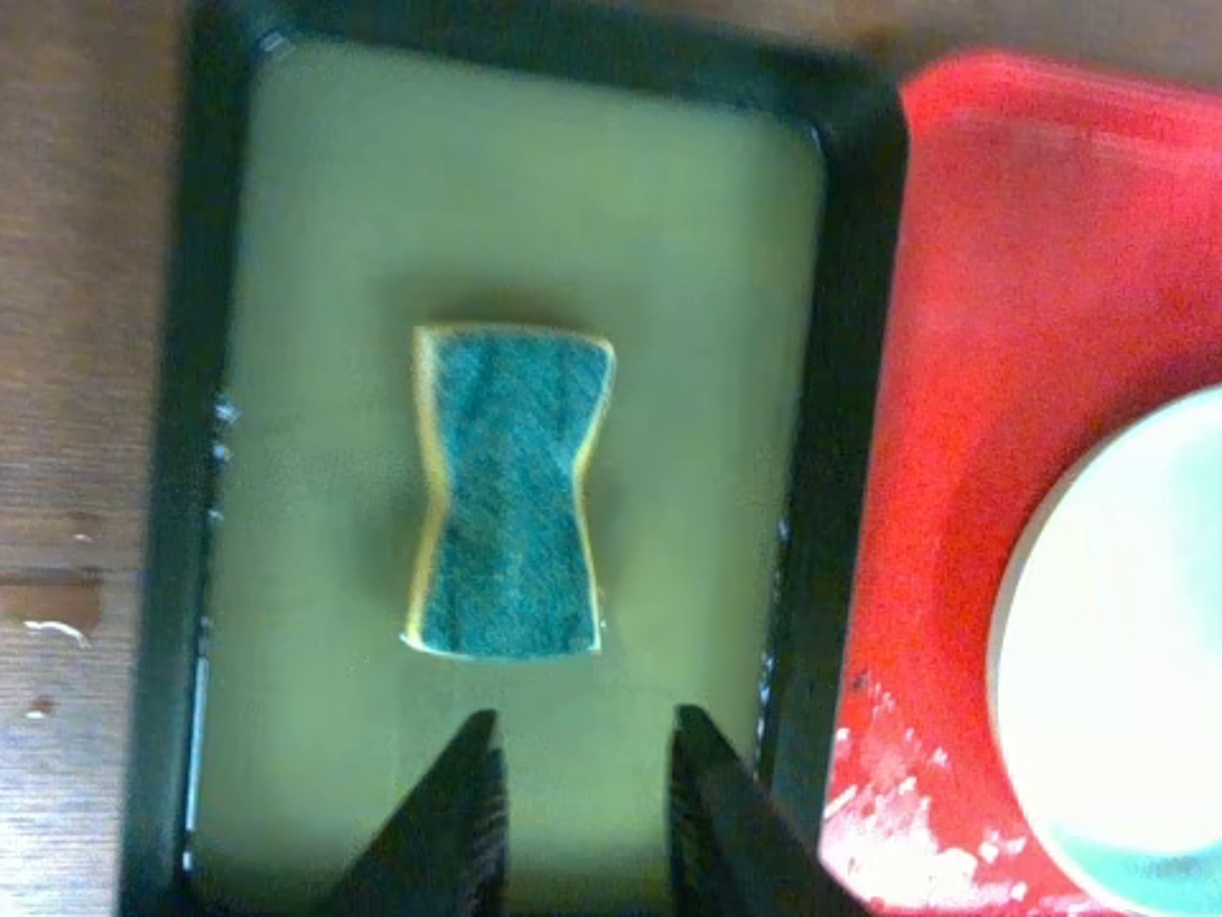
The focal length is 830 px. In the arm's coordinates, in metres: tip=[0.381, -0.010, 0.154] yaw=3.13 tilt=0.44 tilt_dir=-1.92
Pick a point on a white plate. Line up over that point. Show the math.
White plate: pixel (1197, 658)
Spot straight below the gripper: (509, 560)
Gap right in the picture ≈ 0.254 m
Gap up in the picture ≈ -0.045 m
Picture right, in the arm's axes = (cos(yaw), sin(yaw)) = (cos(3.13), sin(3.13)) = (-1.000, 0.012)
Picture up, in the arm's axes = (-sin(yaw), cos(yaw)) = (-0.012, -1.000)
Move = gap right × picture right + gap up × picture up = 0.254 × (-1.000, 0.012) + (-0.045) × (-0.012, -1.000) = (-0.253, 0.048) m
Target = tip + move = (0.381, -0.010) + (-0.253, 0.048) = (0.128, 0.038) m
Length of the move = √((-0.253)² + 0.048²) = 0.258 m
Lined up already (within 0.02 m)? 0.258 ≥ 0.02, so no
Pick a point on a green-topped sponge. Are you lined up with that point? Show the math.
Green-topped sponge: pixel (515, 383)
Spot straight below the gripper: (509, 560)
Gap right in the picture ≈ 0.001 m
Gap up in the picture ≈ 0.049 m
Picture right, in the arm's axes = (cos(yaw), sin(yaw)) = (cos(3.13), sin(3.13)) = (-1.000, 0.012)
Picture up, in the arm's axes = (-sin(yaw), cos(yaw)) = (-0.012, -1.000)
Move = gap right × picture right + gap up × picture up = 0.001 × (-1.000, 0.012) + 0.049 × (-0.012, -1.000) = (-0.002, -0.049) m
Target = tip + move = (0.381, -0.010) + (-0.002, -0.049) = (0.379, -0.059) m
Length of the move = √((-0.002)² + (-0.049)²) = 0.049 m
Lined up (within 0.02 m)? 0.049 ≥ 0.02, so no
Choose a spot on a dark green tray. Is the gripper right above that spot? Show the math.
Dark green tray: pixel (604, 47)
Spot straight below the gripper: (509, 560)
Gap right in the picture ≈ 0.026 m
Gap up in the picture ≈ 0.144 m
Picture right, in the arm's axes = (cos(yaw), sin(yaw)) = (cos(3.13), sin(3.13)) = (-1.000, 0.012)
Picture up, in the arm's axes = (-sin(yaw), cos(yaw)) = (-0.012, -1.000)
Move = gap right × picture right + gap up × picture up = 0.026 × (-1.000, 0.012) + 0.144 × (-0.012, -1.000) = (-0.028, -0.144) m
Target = tip + move = (0.381, -0.010) + (-0.028, -0.144) = (0.353, -0.154) m
Length of the move = √((-0.028)² + (-0.144)²) = 0.147 m
Lined up (within 0.02 m)? 0.147 ≥ 0.02, so no
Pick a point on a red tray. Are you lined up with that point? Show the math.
Red tray: pixel (1154, 227)
Spot straight below the gripper: (509, 560)
Gap right in the picture ≈ 0.227 m
Gap up in the picture ≈ 0.110 m
Picture right, in the arm's axes = (cos(yaw), sin(yaw)) = (cos(3.13), sin(3.13)) = (-1.000, 0.012)
Picture up, in the arm's axes = (-sin(yaw), cos(yaw)) = (-0.012, -1.000)
Move = gap right × picture right + gap up × picture up = 0.227 × (-1.000, 0.012) + 0.110 × (-0.012, -1.000) = (-0.228, -0.107) m
Target = tip + move = (0.381, -0.010) + (-0.228, -0.107) = (0.153, -0.117) m
Length of the move = √((-0.228)² + (-0.107)²) = 0.252 m
Lined up (within 0.02 m)? 0.252 ≥ 0.02, so no
